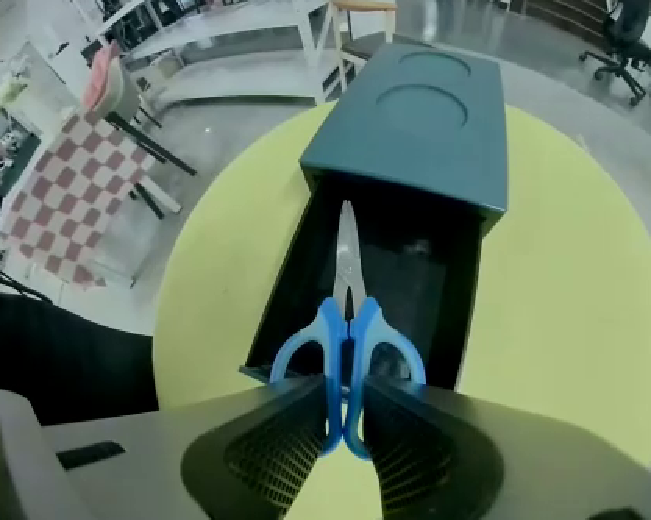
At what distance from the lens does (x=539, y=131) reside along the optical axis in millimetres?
210

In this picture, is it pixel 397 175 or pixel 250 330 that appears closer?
pixel 397 175

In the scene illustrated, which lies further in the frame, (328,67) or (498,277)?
(328,67)

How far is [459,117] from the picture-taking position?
162 millimetres

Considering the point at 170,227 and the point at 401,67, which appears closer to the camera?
the point at 401,67

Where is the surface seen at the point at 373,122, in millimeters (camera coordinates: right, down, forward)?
(39, -117, 178)

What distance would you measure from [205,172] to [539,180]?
1.524 metres

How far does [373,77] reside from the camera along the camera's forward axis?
20.3cm

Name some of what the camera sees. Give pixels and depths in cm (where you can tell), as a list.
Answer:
- round yellow table (573, 294)
- dark teal box (411, 121): 17.1 cm

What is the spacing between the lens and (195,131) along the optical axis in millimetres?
1464

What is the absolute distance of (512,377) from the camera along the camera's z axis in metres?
0.150

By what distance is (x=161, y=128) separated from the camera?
160.7cm

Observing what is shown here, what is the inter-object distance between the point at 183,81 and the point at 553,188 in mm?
2443

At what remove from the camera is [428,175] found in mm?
151

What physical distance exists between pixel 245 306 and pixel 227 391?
3.28 inches

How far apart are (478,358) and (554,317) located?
0.287 feet

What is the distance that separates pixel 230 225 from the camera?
10.13 inches

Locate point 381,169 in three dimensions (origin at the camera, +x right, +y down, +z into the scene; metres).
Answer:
(0.040, -0.066, 0.160)
